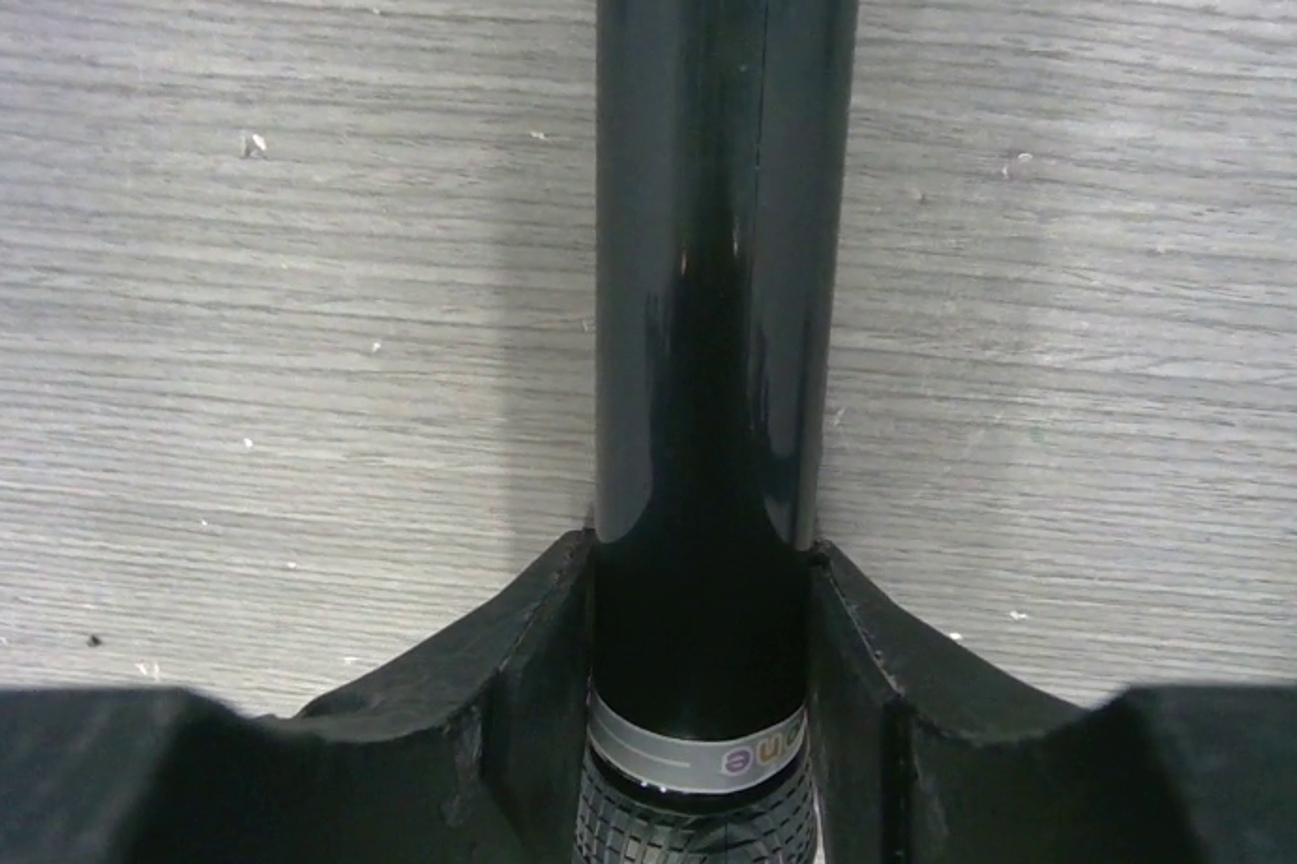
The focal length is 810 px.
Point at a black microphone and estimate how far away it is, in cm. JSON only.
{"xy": [722, 70], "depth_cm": 9.6}
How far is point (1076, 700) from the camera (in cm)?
16.1
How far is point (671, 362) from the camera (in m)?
0.106
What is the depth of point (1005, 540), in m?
0.148
